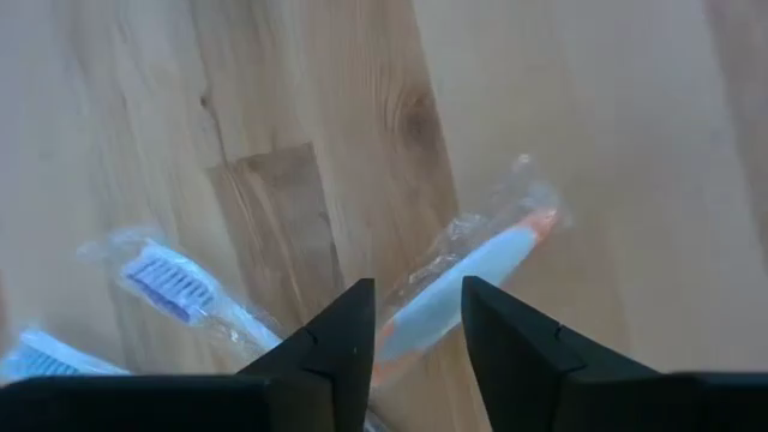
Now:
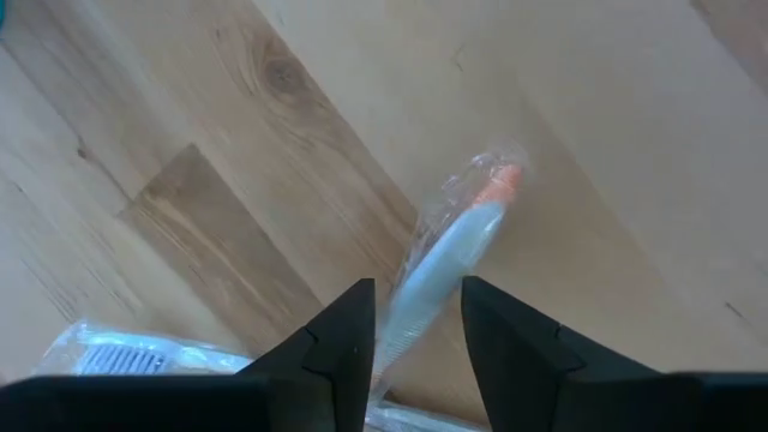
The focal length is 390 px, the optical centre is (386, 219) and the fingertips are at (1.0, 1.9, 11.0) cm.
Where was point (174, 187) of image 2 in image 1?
[273, 172]
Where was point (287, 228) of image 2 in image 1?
[357, 253]
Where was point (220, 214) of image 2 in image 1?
[302, 212]
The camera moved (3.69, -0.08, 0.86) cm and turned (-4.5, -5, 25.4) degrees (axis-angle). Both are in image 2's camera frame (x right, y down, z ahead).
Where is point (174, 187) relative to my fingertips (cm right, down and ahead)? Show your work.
In image 1: (273, 172)
Lens distortion: small
With the camera's turn undone = (273, 172) rotated by (4.5, 5, -25.4) degrees = (292, 188)
Disparity in x = 292 − 174 = 118 px
Pixels from centre = 292 − 386 = -94 px
Depth = (focal length × move right − pixels from centre × move ahead) / disparity = (390 × 3.69 − (-94) × 0.86) / 118 = (1439.1 − (-80.84)) / 118 = 1519.94 / 118 = 12.9 cm
Right of the camera = (x − centre x) × depth / focal length = (174 − 386) × 12.9 / 390 = -7.0 cm
Down from the camera = (y − centre y) × depth / focal length = (187 − 219) × 12.9 / 390 = -1.1 cm
Offset = (right, down, depth) − fingertips = (-7.0, -1.1, 12.9) − (1.0, 1.9, 11.0) = (-8.0, -3.0, 1.9) cm
Between the fingers? no
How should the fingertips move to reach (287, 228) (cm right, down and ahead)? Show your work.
In image 1: (357, 253)
Lens distortion: small
With the camera's turn undone = (357, 253) rotated by (4.5, 5, -25.4) degrees = (401, 225)
Disparity in x = 401 − 287 = 114 px
Pixels from centre = 401 − 386 = 15 px
Depth = (focal length × move right − pixels from centre × move ahead) / disparity = (390 × 3.69 − 15 × 0.86) / 114 = (1439.1 − 12.9) / 114 = 1426.2 / 114 = 12.5 cm
Right of the camera = (x − centre x) × depth / focal length = (287 − 386) × 12.5 / 390 = -3.2 cm
Down from the camera = (y − centre y) × depth / focal length = (228 − 219) × 12.5 / 390 = 0.3 cm
Offset = (right, down, depth) − fingertips = (-3.2, 0.3, 12.5) − (1.0, 1.9, 11.0) = (-4.2, -1.6, 1.5) cm
Between the fingers? no
